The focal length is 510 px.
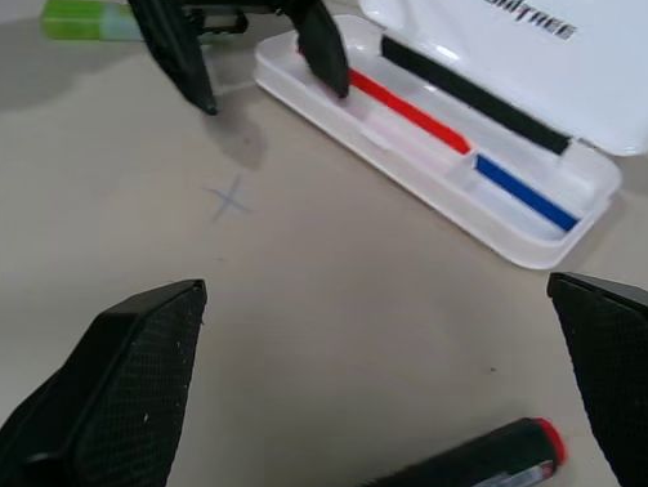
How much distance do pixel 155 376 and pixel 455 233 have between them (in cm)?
17.7

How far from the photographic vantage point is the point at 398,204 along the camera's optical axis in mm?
240

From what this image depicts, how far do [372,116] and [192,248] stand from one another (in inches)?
5.02

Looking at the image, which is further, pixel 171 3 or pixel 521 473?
pixel 171 3

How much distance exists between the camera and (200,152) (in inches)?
9.99

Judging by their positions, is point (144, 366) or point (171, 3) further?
point (171, 3)

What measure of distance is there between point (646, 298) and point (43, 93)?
0.992 feet

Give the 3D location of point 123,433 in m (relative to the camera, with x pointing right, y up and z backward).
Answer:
(-0.026, -0.025, -0.066)

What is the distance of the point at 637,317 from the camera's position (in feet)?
0.239

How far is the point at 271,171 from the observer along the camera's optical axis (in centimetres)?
24.8

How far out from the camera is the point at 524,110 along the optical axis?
0.271m

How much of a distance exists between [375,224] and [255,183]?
6.0cm

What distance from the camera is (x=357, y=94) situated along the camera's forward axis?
0.956 ft

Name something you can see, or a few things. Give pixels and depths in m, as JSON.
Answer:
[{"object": "case", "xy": [539, 97], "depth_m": 0.265}]

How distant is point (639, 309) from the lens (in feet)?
0.243

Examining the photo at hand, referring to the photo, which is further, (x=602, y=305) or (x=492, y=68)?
(x=492, y=68)

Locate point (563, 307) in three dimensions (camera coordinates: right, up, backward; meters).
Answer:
(0.046, -0.012, -0.097)

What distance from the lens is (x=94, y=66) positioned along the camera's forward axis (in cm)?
29.9
